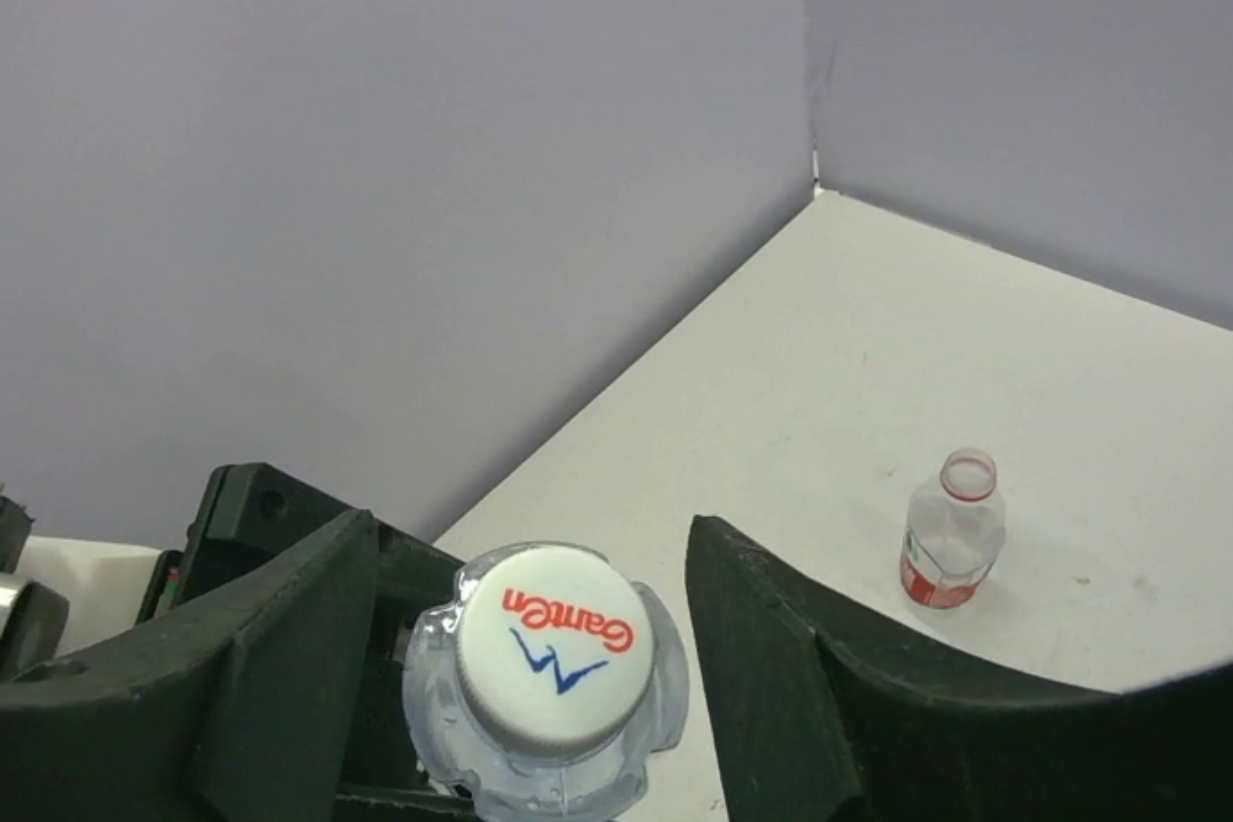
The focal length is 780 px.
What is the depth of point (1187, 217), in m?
0.631
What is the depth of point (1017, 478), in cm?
64.0
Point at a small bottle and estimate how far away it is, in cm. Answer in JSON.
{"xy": [953, 536], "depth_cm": 51.3}
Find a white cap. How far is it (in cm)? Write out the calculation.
Pixel: (553, 633)
Edges: (555, 545), (555, 756)
Span in the image = 756 − 545 = 211 px
Actual span ≈ 3.3 cm
Depth = focal length × actual span / span in the image = 780 × 3.3 / 211 = 12.2 cm
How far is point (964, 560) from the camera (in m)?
0.520
